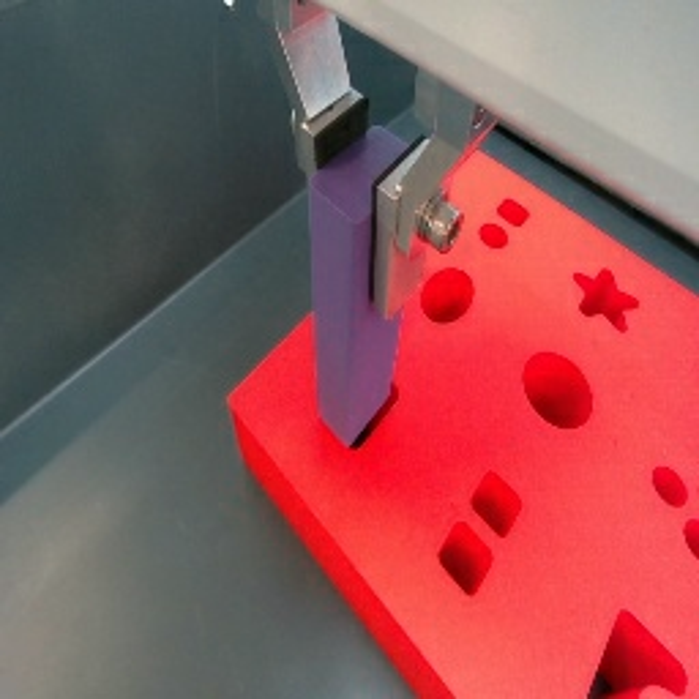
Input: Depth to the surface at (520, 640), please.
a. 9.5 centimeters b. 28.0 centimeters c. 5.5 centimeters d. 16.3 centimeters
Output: d
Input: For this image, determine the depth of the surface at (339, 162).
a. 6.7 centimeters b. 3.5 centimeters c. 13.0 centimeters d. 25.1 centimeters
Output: c
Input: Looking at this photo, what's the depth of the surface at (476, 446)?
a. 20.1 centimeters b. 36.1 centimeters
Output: a
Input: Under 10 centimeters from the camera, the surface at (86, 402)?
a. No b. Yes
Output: a
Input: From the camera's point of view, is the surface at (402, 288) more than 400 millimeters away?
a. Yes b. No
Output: b
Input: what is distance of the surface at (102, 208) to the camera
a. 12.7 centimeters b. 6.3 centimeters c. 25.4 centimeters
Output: c
